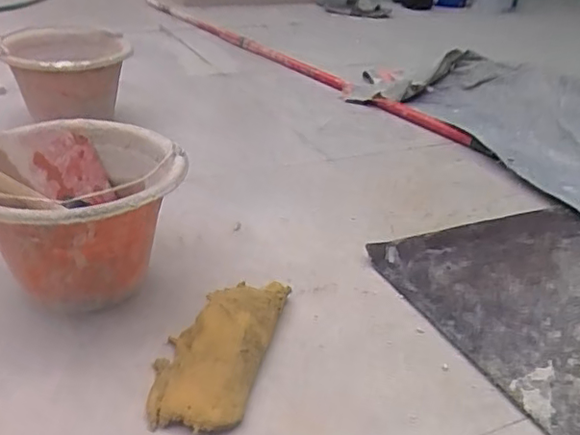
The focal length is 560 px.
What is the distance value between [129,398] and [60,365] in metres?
0.09

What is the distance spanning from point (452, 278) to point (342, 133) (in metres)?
0.54

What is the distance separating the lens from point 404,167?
105.0cm

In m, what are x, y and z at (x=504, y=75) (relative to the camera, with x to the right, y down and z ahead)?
(0.578, -0.384, 1.558)

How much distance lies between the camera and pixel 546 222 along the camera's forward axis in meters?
0.89

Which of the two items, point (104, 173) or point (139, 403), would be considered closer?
point (139, 403)

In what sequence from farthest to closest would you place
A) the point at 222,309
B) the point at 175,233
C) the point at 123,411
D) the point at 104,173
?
the point at 175,233, the point at 104,173, the point at 222,309, the point at 123,411

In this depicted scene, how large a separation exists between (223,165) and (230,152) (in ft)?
0.10

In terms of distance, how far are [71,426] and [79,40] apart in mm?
789

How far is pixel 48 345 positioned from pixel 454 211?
62.1 centimetres

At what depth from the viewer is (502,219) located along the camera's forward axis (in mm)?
879

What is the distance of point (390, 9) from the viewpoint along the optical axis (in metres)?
2.37

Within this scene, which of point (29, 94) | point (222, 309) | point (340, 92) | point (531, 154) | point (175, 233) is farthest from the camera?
point (340, 92)

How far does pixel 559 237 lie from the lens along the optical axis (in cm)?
86.3

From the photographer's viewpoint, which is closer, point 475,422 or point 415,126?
point 475,422

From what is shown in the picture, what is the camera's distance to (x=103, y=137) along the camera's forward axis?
69.6 cm

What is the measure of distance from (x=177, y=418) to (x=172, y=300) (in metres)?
0.18

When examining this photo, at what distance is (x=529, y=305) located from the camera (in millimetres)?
701

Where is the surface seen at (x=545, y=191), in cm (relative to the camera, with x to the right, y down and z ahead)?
(42.1, -4.2, 95.5)

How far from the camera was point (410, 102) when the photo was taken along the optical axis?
1372 millimetres

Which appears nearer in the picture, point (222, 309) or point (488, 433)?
point (488, 433)

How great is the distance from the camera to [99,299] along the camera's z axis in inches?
24.31

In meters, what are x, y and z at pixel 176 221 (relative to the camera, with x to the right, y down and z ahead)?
(-0.171, 0.007, 0.832)
